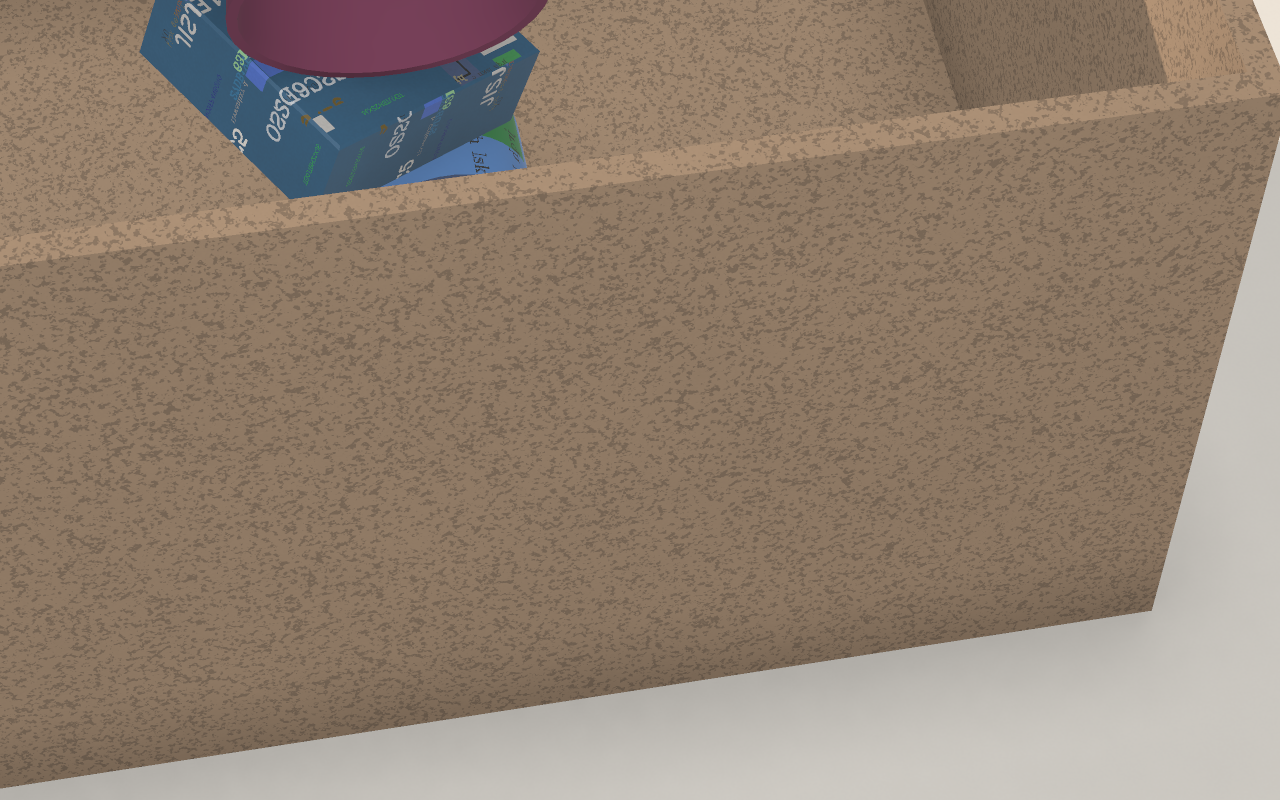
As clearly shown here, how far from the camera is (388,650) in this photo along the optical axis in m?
0.880

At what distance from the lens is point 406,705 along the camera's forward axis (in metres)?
0.904

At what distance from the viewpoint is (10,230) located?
101.0cm

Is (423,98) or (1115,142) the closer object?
(1115,142)

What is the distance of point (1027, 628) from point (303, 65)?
0.257 metres

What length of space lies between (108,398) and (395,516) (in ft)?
0.302

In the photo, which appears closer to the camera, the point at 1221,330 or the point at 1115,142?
the point at 1115,142

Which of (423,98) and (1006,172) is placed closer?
(1006,172)

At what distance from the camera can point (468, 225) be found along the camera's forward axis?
745 mm

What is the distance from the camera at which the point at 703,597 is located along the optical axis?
2.917ft

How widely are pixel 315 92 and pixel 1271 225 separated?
0.309 meters

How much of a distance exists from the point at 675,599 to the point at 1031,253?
154 millimetres

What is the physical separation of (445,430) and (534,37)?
0.286m

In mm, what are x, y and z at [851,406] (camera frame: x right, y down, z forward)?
(53, 2, 831)

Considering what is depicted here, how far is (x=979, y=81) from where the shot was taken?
40.07 inches

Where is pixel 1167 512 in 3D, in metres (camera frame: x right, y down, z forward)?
(0.144, 0.031, 0.900)

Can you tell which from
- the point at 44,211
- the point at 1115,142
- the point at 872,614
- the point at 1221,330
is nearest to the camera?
the point at 1115,142

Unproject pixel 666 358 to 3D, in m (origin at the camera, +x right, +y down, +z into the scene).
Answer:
(0.006, -0.010, 0.800)

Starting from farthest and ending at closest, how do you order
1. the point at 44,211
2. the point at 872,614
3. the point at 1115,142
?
the point at 44,211 → the point at 872,614 → the point at 1115,142

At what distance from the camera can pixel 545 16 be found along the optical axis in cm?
106.8

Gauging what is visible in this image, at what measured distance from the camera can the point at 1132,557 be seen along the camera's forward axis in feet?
3.003

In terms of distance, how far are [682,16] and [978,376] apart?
0.276 metres

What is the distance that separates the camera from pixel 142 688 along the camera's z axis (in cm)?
87.2
